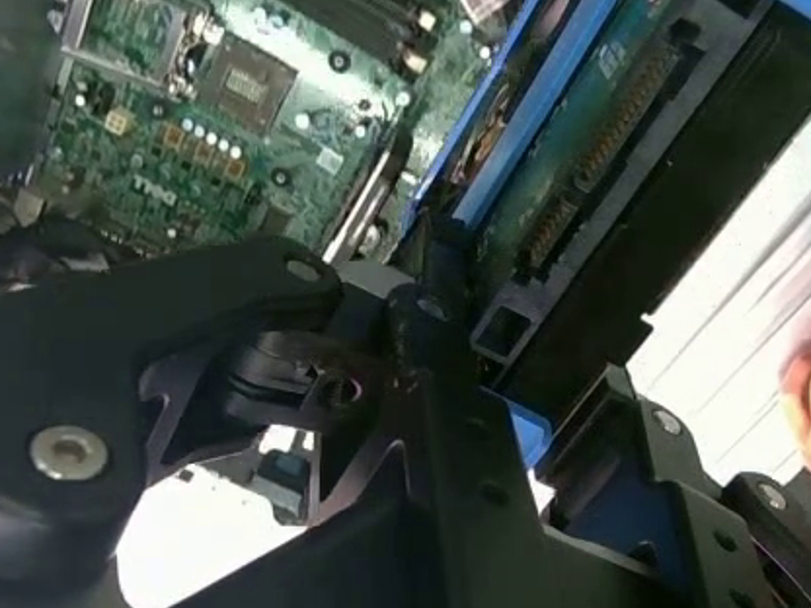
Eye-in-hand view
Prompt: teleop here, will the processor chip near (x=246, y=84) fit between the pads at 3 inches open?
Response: Yep

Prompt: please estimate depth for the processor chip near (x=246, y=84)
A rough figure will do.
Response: 16 inches

